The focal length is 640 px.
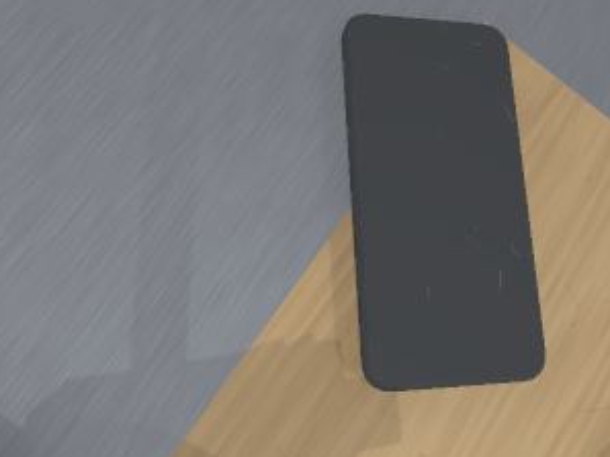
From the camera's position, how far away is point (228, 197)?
0.242 meters

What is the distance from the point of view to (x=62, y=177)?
0.772 ft

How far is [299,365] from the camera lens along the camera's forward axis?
23.1cm

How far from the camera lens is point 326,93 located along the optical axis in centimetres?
25.9

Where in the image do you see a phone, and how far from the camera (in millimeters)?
(439, 205), 245 millimeters

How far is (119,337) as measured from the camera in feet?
0.739

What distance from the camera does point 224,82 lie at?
0.253 m

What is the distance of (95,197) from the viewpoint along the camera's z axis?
23.5 centimetres

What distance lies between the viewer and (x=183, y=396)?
0.733 ft
